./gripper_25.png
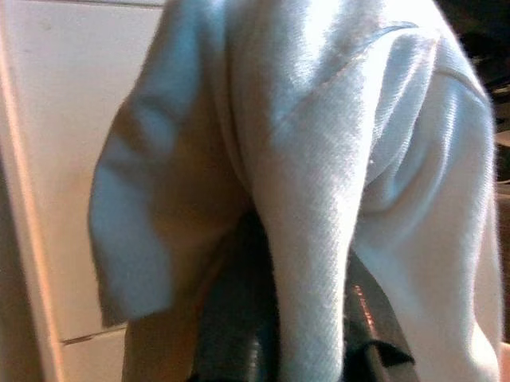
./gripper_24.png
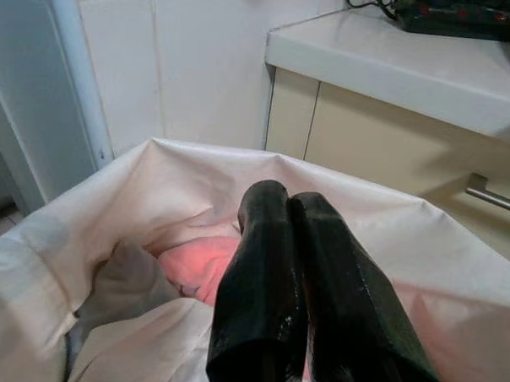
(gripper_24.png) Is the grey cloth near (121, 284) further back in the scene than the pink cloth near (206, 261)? No.
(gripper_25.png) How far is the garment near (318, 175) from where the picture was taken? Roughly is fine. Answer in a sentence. The garment near (318, 175) appears at a camera distance of 2 inches.
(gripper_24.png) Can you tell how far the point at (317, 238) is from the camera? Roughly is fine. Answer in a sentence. The camera sees the point at (317, 238) at a depth of 3 inches.
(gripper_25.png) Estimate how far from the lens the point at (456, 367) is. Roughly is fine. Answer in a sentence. The image puts the point at (456, 367) at a depth of 4 inches.
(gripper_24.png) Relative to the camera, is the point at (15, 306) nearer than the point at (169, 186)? Yes.
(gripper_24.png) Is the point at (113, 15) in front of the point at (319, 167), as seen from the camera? Yes.
